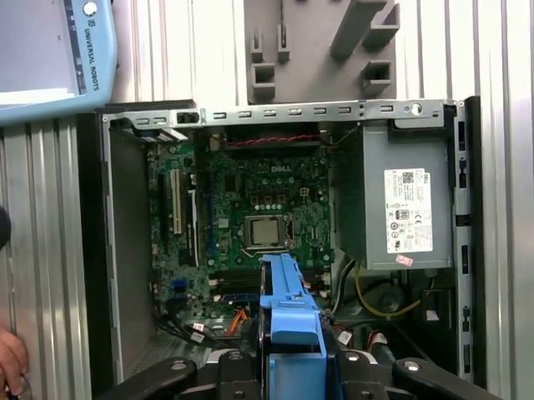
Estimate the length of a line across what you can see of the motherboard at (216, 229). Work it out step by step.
True size ~ 24.1 cm
Edges: (151, 231), (329, 226)
Size in pixels = sqrt((329 - 151)**2 + (231 - 226)**2) = 178 px
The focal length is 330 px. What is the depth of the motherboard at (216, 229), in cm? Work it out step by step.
Distance = focal length * true size / size in pixels = 330 * 24.1 / 178 = 44.7 cm
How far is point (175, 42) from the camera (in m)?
0.456
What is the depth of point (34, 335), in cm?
47.3
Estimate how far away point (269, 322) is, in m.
0.141
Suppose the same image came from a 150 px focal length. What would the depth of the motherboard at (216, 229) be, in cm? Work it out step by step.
Distance = focal length * true size / size in pixels = 150 * 24.1 / 178 = 20.3 cm
